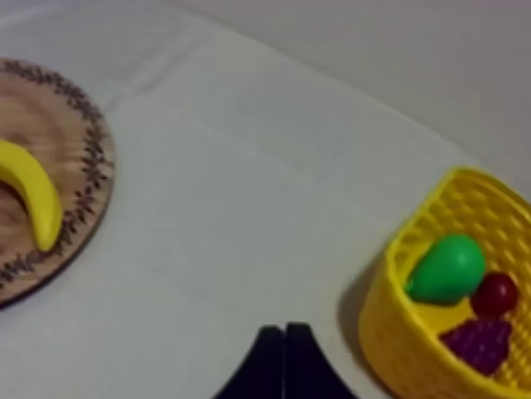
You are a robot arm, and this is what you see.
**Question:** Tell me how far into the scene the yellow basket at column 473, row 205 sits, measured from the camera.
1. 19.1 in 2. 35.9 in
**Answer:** 1. 19.1 in

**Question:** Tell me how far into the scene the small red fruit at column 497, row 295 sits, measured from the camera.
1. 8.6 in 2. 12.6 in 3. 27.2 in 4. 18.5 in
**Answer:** 4. 18.5 in

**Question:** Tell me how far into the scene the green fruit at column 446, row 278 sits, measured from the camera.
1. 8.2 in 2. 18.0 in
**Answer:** 2. 18.0 in

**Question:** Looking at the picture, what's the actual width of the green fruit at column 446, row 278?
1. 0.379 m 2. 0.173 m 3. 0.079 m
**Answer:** 3. 0.079 m

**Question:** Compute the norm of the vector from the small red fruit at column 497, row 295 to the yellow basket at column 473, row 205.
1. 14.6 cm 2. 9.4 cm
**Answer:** 2. 9.4 cm

